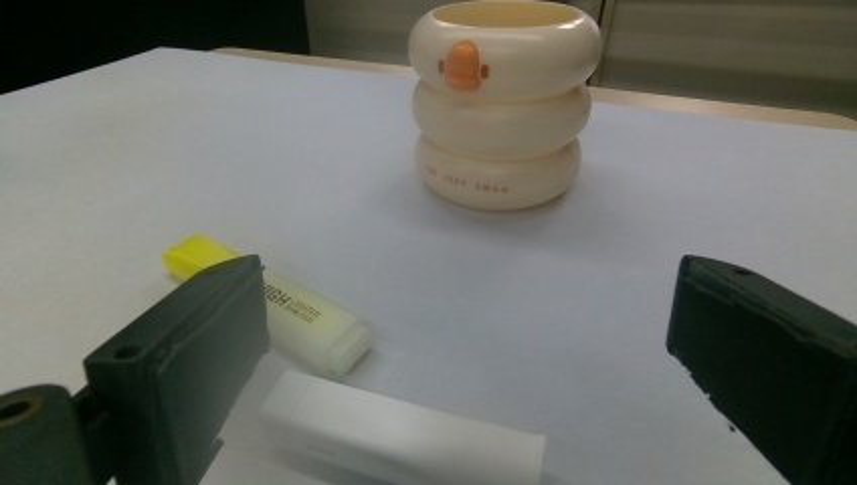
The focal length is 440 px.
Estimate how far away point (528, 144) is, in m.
0.23
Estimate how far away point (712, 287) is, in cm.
8.1
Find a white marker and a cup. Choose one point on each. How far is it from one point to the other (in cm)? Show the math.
White marker: at (405, 441), depth ≈ 13.8 cm
Cup: at (502, 100), depth ≈ 21.4 cm
Offset in the image plane ≈ 13.9 cm
Depth offset = 21.4 − 13.8 = 7.6 cm
Total distance = √(offset in the image plane² + depth offset²) = √(13.9² + 7.6²) = 15.8 cm
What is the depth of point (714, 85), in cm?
131.8
